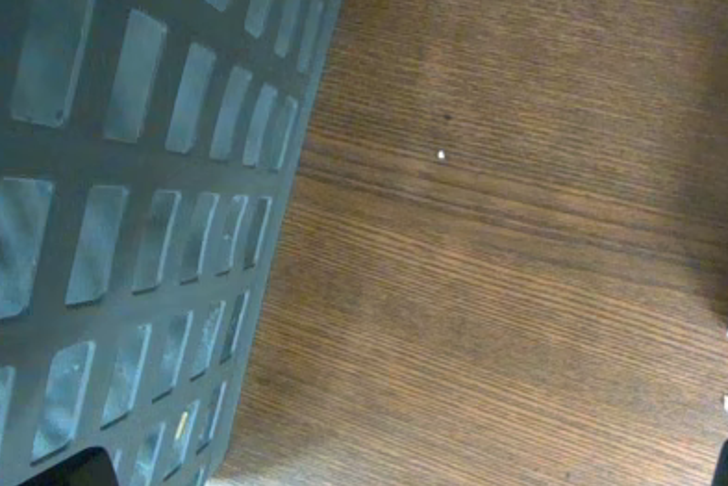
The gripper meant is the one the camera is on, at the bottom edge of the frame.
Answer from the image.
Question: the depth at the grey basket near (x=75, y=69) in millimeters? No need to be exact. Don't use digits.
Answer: one hundred twelve millimetres

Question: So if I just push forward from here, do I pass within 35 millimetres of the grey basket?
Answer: nope

